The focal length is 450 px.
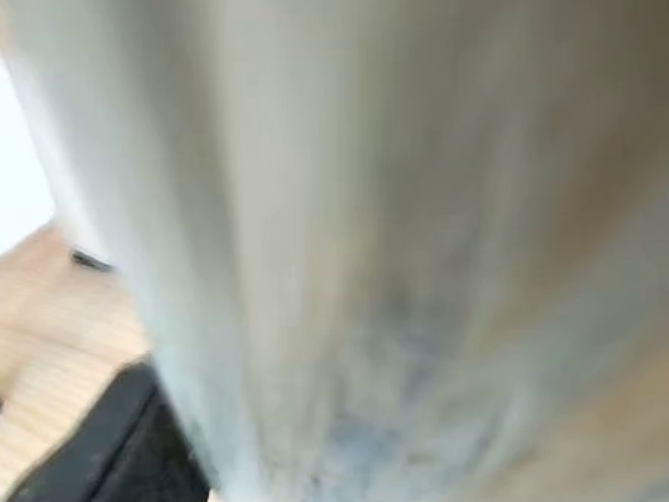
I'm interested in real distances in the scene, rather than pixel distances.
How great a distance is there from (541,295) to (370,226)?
0.017 m

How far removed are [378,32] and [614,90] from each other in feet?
0.059

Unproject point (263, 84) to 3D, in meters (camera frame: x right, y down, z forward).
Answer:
(-0.006, -0.014, 0.040)

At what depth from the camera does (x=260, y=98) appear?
4.0 centimetres

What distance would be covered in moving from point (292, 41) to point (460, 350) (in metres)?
0.031

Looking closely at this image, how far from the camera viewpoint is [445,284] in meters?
0.039

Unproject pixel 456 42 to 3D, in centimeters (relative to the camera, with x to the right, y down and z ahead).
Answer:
(0.9, -1.5, 3.7)

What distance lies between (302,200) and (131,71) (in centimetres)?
3.0

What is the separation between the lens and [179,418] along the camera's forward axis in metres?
0.065

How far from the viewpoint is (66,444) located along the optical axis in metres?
0.060

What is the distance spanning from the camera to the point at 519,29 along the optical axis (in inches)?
1.40

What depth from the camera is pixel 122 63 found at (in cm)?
5.6

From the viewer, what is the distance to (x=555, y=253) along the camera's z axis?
0.038 m

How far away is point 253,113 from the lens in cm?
4.0

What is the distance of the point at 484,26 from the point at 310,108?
0.014m

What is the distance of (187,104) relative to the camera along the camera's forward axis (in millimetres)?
46

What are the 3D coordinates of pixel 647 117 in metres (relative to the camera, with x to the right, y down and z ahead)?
(0.023, -0.010, 0.034)

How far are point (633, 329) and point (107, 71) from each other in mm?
63
